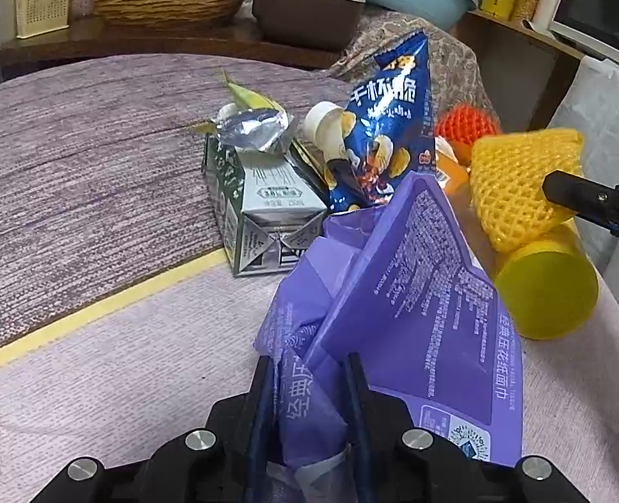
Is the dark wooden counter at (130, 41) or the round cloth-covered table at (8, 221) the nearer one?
The round cloth-covered table is closest.
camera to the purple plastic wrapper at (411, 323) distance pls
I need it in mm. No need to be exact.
Estimated at 148 millimeters.
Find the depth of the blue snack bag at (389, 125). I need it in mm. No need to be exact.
It's roughly 203 millimeters from the lens.
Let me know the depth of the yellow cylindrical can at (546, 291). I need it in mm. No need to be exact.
Roughly 206 millimeters.
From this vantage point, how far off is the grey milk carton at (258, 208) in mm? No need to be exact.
190 millimeters from the camera.
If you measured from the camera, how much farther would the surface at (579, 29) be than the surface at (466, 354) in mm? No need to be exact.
Roughly 586 millimeters farther from the camera.
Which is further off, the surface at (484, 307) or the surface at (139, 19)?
The surface at (139, 19) is the more distant one.
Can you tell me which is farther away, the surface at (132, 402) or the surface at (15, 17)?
The surface at (15, 17) is deeper.
